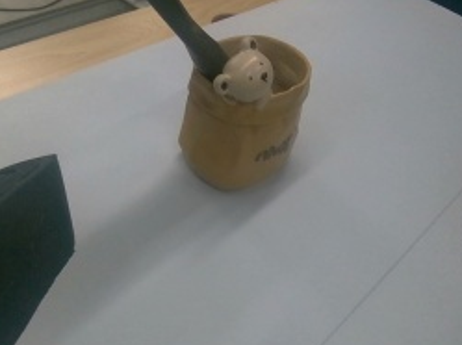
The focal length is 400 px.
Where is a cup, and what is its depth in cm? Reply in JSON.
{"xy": [243, 140], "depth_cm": 24.8}
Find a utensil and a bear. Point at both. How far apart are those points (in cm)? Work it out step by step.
Utensil: at (184, 28), depth: about 20.2 cm
Bear: at (245, 75), depth: about 21.1 cm
Offset across the image: about 3.7 cm
Depth offset = 21.1 - 20.2 = 0.9 cm
Straight-line distance = sqrt(offset across the image^2 + depth offset^2) = sqrt(3.7^2 + 0.9^2) = 3.8 cm
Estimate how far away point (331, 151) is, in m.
0.328
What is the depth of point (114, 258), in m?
0.244
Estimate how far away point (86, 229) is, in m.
0.254
